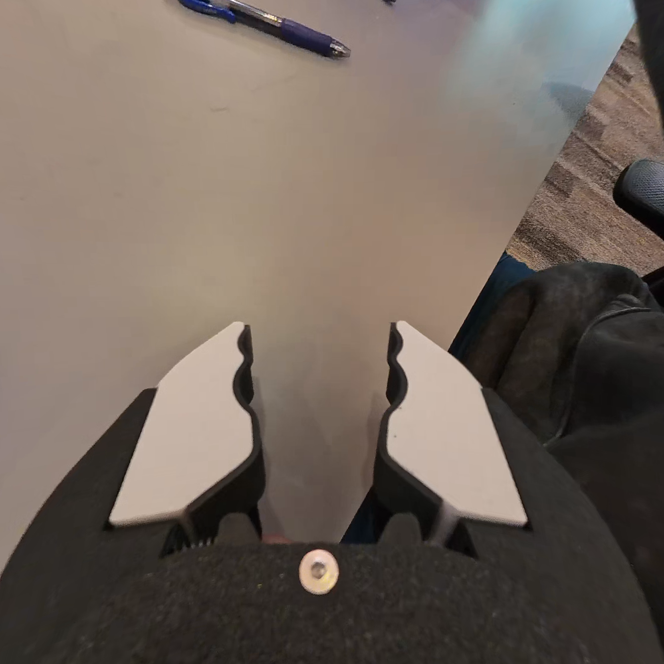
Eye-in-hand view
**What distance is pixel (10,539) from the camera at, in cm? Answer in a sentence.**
The distance between the lens and pixel (10,539) is 12.4 cm.

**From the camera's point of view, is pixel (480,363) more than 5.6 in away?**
Yes

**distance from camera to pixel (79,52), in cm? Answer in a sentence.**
Looking through the camera, pixel (79,52) is about 21.0 cm away.

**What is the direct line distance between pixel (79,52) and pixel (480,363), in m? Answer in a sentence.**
The real-world distance between pixel (79,52) and pixel (480,363) is approximately 0.386 m.

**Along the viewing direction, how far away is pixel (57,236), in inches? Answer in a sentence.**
Looking through the camera, pixel (57,236) is about 6.6 in away.

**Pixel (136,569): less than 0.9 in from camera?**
No

